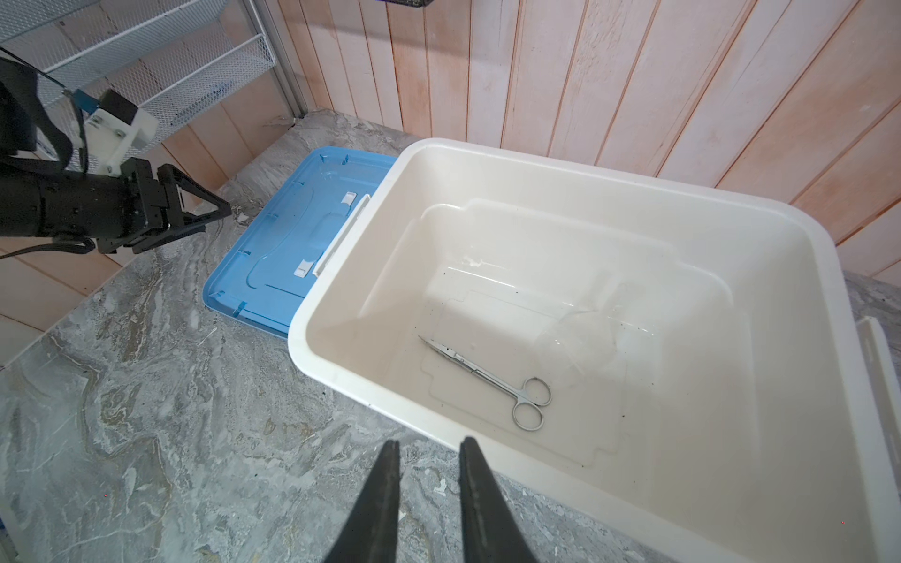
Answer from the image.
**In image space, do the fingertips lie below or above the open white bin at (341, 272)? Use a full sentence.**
In the frame, the fingertips are below the open white bin at (341, 272).

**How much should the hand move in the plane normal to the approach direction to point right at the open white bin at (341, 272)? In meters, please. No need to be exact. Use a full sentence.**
To center the open white bin at (341, 272) on the tool axis, the gripper moves 0.06 m to the left and 0.02 m down.

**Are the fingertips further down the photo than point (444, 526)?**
No.

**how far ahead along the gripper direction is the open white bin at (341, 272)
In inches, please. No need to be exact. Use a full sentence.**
The along-axis distance from the fingertips to the open white bin at (341, 272) works out to 6 in.

